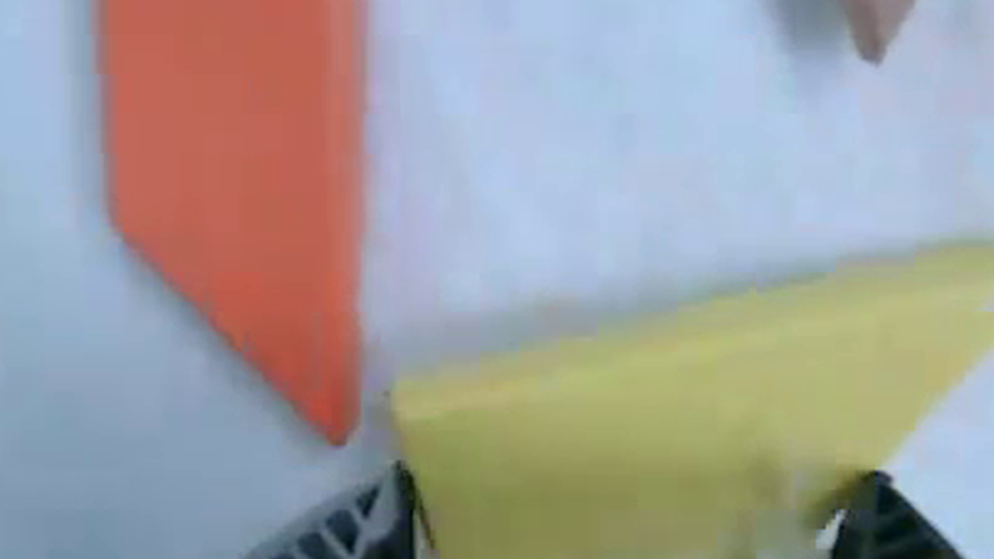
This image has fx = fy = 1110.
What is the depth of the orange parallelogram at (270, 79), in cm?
11.6
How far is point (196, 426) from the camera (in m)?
0.138
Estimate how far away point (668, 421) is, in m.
0.115
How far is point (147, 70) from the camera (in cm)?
11.4
